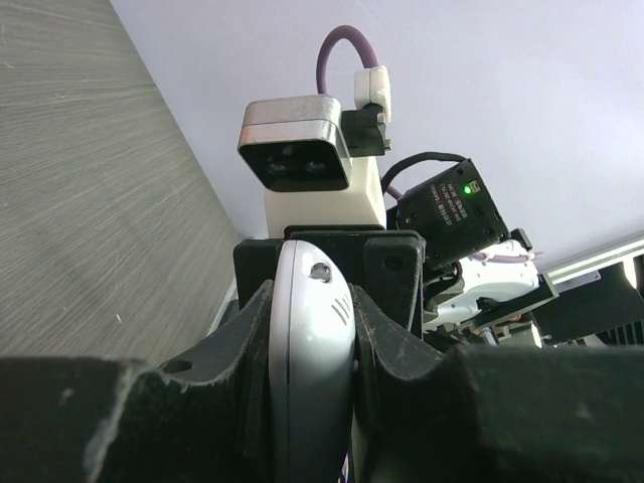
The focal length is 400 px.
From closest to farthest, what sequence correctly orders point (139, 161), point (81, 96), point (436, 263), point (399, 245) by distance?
point (399, 245)
point (436, 263)
point (81, 96)
point (139, 161)

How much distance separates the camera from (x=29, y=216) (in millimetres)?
293

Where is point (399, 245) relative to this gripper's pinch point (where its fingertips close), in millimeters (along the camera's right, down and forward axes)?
(35, -18, 12)

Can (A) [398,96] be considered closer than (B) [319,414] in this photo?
No

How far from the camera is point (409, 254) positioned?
0.526 ft

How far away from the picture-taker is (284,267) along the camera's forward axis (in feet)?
0.35

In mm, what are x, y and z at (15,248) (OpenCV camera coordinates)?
(-215, 3, 272)

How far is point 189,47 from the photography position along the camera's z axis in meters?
0.60

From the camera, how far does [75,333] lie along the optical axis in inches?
11.51

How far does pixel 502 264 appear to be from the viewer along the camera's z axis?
41.5 centimetres

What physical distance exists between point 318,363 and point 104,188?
37.9 centimetres

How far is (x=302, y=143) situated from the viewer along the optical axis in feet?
0.49

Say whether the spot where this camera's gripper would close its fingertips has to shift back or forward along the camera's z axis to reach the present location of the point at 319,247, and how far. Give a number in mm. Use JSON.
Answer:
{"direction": "forward", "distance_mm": 32}

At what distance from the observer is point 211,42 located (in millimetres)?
597

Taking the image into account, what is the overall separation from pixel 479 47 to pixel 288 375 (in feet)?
2.20

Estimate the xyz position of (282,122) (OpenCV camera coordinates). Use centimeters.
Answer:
(-1.6, -4.7, 15.3)

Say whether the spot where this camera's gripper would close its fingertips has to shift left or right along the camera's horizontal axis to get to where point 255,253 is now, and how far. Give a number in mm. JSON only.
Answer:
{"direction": "left", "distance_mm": 27}

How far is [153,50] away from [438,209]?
1.827 ft

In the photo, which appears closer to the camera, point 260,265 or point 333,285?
point 333,285

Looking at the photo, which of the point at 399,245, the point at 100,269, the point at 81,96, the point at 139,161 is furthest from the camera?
the point at 139,161

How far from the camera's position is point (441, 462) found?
0.139ft

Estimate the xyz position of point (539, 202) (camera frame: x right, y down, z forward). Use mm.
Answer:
(396, -75, 716)

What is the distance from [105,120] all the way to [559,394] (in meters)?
0.50

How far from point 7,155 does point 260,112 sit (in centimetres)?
25.4

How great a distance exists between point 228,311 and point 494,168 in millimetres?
507

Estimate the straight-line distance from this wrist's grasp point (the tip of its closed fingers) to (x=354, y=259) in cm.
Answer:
3.3
